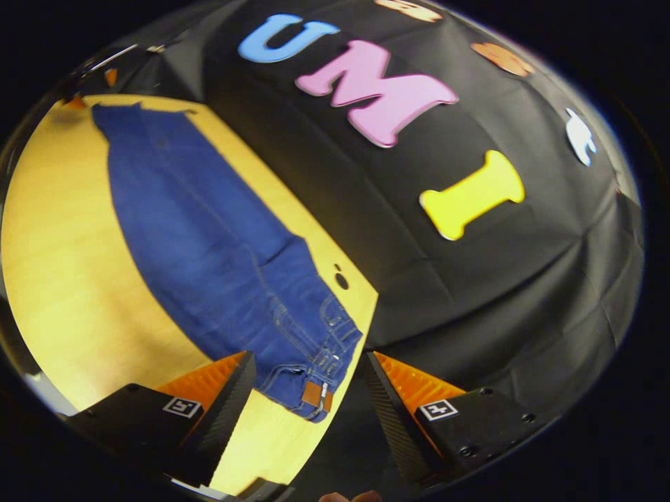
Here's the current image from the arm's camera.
<question>How far is the spot at (155, 291) from where the picture was taken in cm? Tell me briefly.</question>
<answer>20.1cm or so.</answer>
<question>What is the depth value of the spot at (202, 391) in cm? Tell me briefly.</question>
<answer>The camera is 7.1cm from the spot at (202, 391).</answer>
<question>Is the spot at (359, 166) farther from the camera than the spot at (174, 249)? Yes or no?</question>
<answer>Yes</answer>
<question>distance from camera to the spot at (335, 357) in cm? Tell me briefly.</question>
<answer>About 34.8cm from the camera.</answer>
<question>How far apart, point to point, are the spot at (202, 391) and the spot at (335, 357) in cm? Tell me briefly.</question>
<answer>Looks like 31.5cm.</answer>
<question>Quick check: how far is the spot at (393, 251) from the spot at (483, 293) in cm? Tell me briefly.</question>
<answer>Approximately 34.8cm.</answer>
<question>I need to know if the spot at (483, 293) is closer than 30cm to the camera. Yes or no?</question>
<answer>No</answer>
<question>Give me the direct distance from the spot at (155, 291) to the spot at (359, 166). Use cm. Tell me briefly.</question>
<answer>That's roughly 56.1cm.</answer>
